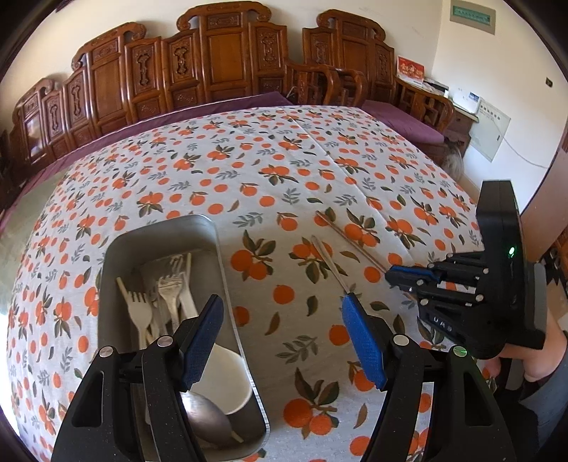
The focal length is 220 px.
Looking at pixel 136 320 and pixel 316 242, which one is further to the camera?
pixel 316 242

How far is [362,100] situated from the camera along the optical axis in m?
0.682

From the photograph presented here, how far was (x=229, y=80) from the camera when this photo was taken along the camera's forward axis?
925mm

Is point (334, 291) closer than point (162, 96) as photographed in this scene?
Yes

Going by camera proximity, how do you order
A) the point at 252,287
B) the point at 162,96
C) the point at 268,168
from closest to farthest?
the point at 252,287, the point at 268,168, the point at 162,96

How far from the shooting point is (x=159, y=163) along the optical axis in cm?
36.0

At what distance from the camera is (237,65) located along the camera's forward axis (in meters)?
0.885

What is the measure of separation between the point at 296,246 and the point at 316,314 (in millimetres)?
82

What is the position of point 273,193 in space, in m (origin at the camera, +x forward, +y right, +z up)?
(0.304, -0.014, 0.068)

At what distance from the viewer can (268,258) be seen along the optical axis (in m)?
0.236

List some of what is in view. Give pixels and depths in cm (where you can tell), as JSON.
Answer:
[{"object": "orange-print cloth", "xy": [284, 160], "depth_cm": 36.2}, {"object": "grey metal tray", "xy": [213, 241]}]

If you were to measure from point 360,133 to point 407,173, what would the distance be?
0.581 feet

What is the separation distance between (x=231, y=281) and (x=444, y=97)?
1.428m

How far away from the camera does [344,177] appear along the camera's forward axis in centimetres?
33.9

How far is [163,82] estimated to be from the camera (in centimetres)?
80.7

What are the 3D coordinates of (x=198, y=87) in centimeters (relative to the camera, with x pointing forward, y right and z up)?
(90.0, -46.0, 83.3)

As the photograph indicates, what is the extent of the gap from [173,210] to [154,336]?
181mm

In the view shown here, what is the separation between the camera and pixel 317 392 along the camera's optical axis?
15.2cm
